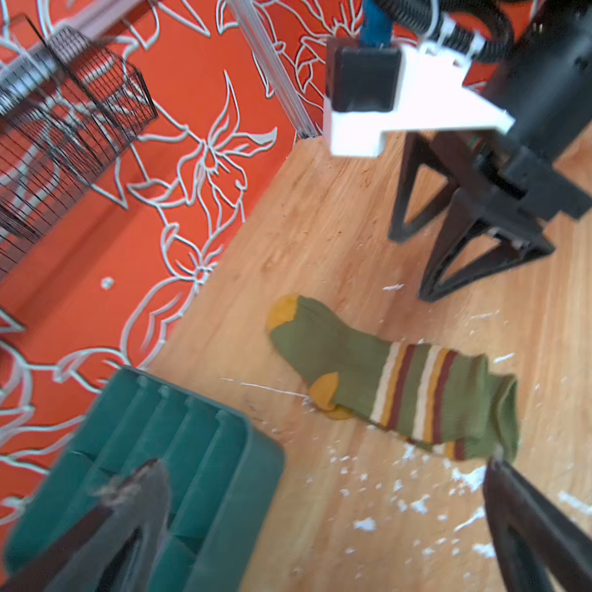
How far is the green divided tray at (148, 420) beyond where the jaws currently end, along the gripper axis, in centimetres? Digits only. 26.9
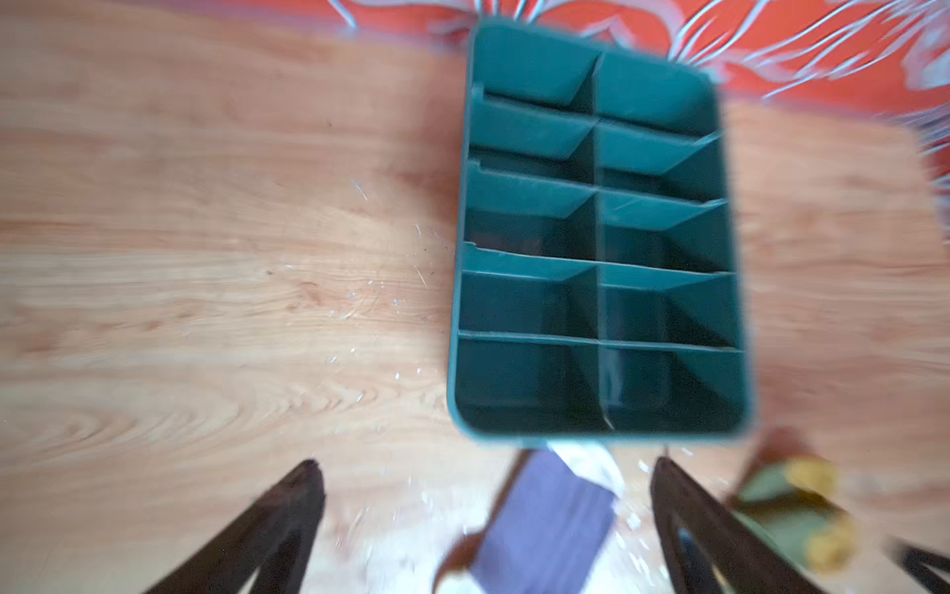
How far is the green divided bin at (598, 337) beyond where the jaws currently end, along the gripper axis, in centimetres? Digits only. 15.4
